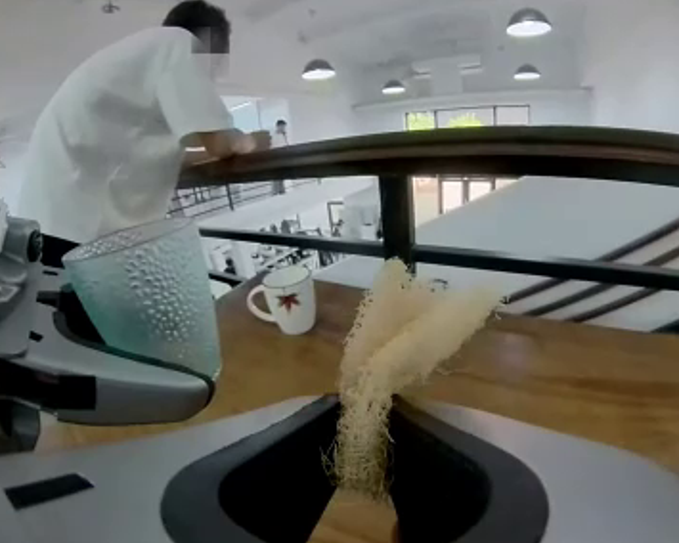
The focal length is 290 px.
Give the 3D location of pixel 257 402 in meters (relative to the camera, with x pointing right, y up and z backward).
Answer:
(-0.104, -0.164, -0.346)

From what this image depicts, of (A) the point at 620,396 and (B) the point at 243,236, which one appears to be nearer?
(A) the point at 620,396

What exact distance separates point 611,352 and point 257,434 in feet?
1.470

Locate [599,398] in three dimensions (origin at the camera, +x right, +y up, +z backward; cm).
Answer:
(29.0, -15.2, -24.3)

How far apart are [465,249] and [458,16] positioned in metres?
4.929

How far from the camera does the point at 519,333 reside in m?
0.371

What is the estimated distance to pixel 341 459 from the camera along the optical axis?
0.092 meters

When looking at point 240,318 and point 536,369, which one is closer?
point 536,369

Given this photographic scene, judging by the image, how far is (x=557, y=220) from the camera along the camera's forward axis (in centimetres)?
143.0

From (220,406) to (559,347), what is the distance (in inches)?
17.91

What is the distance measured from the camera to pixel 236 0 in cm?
290.6

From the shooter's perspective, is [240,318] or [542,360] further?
[240,318]

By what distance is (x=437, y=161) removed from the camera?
451 mm

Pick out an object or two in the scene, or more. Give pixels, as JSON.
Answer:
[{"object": "pale loofah scrubber", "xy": [387, 333]}]

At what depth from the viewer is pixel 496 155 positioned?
391 mm

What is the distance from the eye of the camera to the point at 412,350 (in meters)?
0.101

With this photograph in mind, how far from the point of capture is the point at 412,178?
0.510 metres

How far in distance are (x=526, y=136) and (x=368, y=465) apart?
1.518 feet
